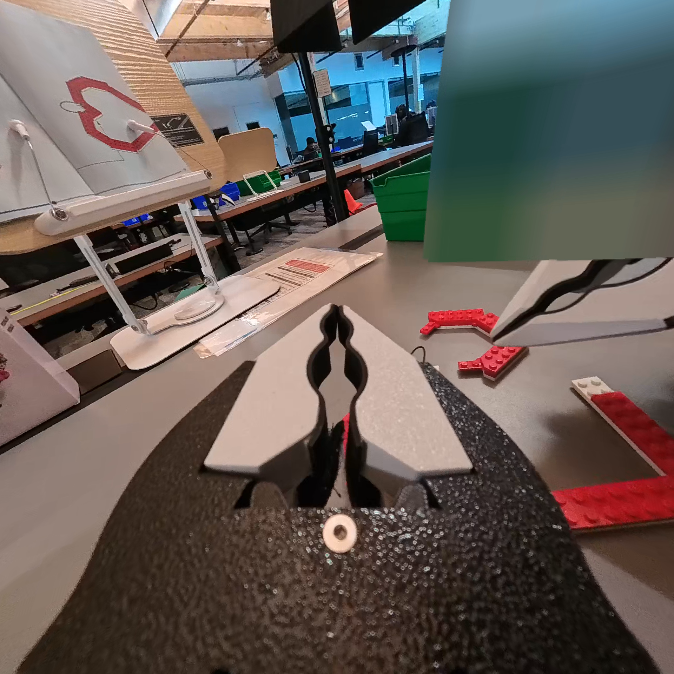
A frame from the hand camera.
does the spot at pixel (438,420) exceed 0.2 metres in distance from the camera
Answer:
no
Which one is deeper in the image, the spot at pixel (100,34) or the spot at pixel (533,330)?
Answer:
spot at pixel (100,34)
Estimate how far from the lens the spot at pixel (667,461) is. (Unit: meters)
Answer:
0.136
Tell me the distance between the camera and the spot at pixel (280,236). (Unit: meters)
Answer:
4.253
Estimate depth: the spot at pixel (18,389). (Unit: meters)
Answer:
0.267
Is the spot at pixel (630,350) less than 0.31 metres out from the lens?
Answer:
yes
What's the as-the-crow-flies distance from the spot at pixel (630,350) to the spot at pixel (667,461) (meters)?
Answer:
0.095
